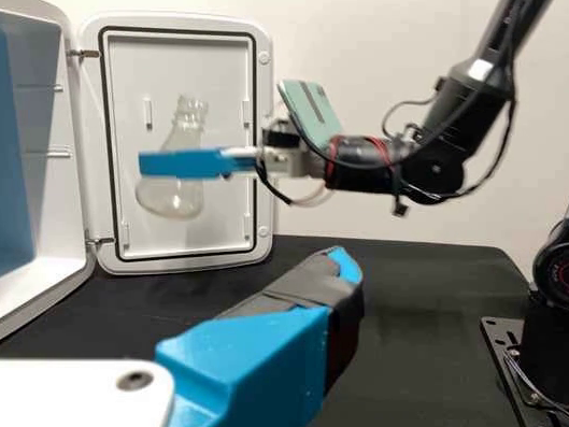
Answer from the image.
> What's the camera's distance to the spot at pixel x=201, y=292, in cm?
63.8
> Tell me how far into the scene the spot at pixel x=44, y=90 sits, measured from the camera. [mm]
606
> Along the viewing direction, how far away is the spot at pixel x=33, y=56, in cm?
59.5
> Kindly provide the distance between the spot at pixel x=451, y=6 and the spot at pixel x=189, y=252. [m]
0.544
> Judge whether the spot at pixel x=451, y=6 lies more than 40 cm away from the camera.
Yes
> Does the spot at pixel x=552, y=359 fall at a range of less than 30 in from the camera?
Yes
